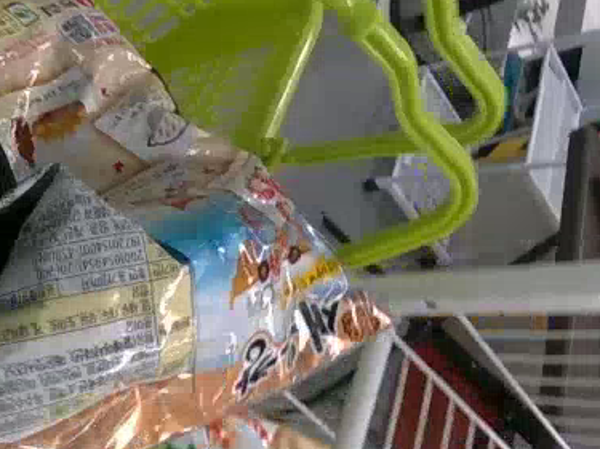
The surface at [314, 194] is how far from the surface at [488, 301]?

Best guess: 154 cm.

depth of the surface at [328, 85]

195 cm or so.

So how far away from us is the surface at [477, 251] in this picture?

Looks like 211 cm.

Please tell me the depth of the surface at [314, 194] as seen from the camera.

182 cm or so.

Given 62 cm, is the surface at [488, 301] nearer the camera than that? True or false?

true

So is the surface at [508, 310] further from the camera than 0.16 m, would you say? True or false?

true

